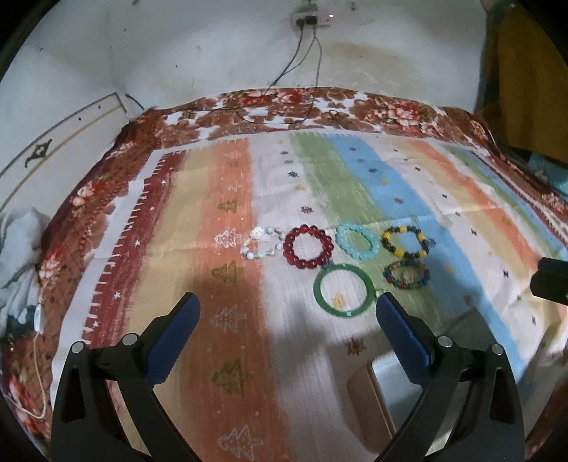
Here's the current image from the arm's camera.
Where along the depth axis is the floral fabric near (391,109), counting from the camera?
Around 785mm.
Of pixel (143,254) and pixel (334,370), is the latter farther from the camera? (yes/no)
No.
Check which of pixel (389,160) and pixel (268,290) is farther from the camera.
Pixel (389,160).
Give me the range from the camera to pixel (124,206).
Around 379mm.
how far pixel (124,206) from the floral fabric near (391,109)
Around 1046mm.
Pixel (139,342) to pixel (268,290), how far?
Around 199mm.
